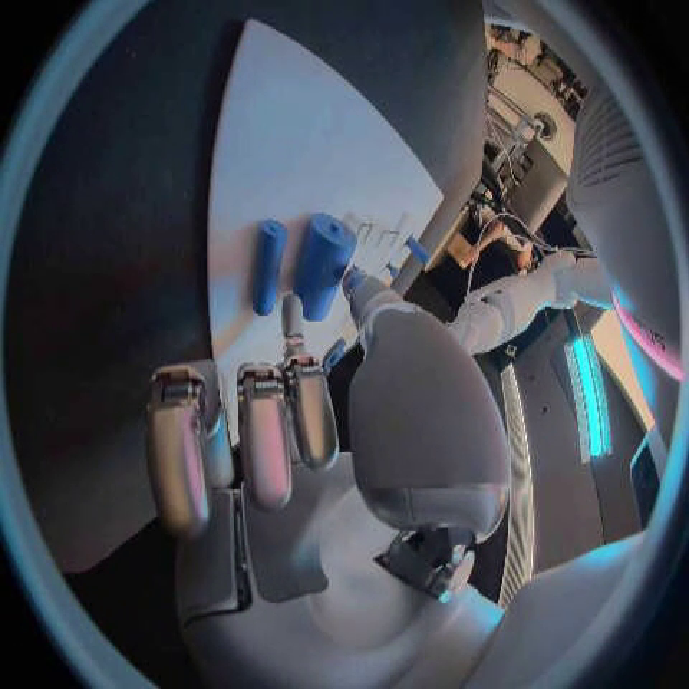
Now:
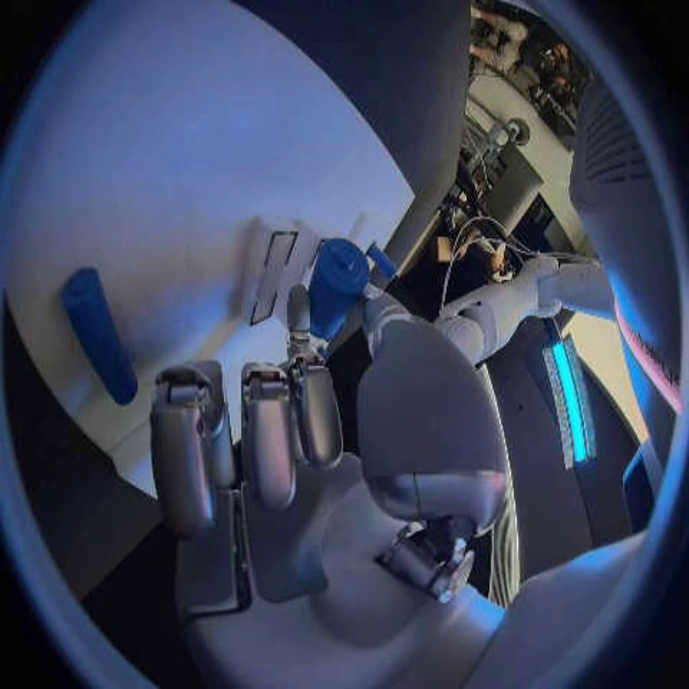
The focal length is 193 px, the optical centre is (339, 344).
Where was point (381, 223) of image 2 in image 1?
[419, 218]
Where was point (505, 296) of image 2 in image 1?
[525, 286]
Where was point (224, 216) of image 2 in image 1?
[334, 207]
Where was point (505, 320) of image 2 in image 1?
[524, 309]
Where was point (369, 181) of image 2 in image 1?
[411, 188]
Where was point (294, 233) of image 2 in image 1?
[370, 223]
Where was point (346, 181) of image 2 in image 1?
[397, 189]
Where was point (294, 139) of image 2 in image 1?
[374, 165]
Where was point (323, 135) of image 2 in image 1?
[388, 161]
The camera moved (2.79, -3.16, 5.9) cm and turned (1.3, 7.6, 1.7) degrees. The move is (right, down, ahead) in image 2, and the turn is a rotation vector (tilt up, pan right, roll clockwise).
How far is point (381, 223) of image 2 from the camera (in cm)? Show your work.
Match in image 1: (419, 218)
Lens distortion: too large to triangulate
Estimated depth ≈ 22.7 cm
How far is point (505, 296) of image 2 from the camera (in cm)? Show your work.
Match in image 1: (525, 286)
Lens distortion: too large to triangulate
Estimated depth ≈ 32.1 cm
